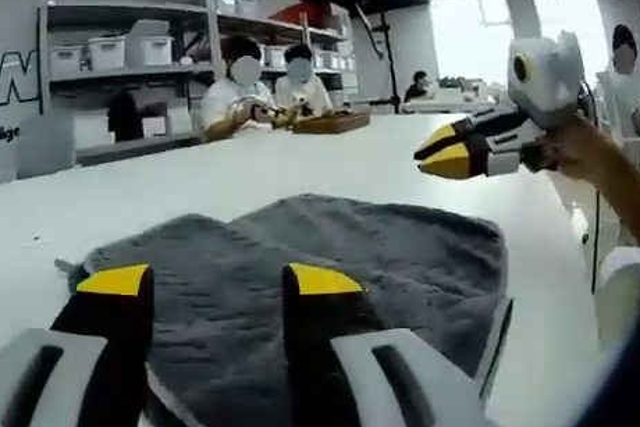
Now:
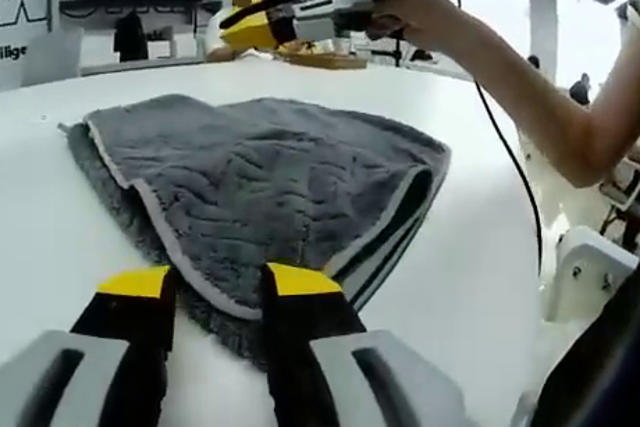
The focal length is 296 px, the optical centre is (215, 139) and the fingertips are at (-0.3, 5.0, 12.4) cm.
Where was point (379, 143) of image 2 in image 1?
[431, 249]
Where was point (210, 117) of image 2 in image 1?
[238, 250]
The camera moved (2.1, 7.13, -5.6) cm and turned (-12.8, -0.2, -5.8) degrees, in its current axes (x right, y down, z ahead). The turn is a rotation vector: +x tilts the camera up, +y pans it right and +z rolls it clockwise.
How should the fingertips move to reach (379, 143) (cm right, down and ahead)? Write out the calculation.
Same point in image 1: (431, 249)
Lens distortion: too large to triangulate
Estimated depth ~ 28.5 cm
Right of the camera ~ 17.7 cm
Down from the camera ~ 0.5 cm
From the fingertips = (right, down, depth) - fingertips = (17.7, 0.5, 28.5) - (-0.3, 5.0, 12.4) = (18.0, -4.5, 16.1) cm
Between the fingers? no
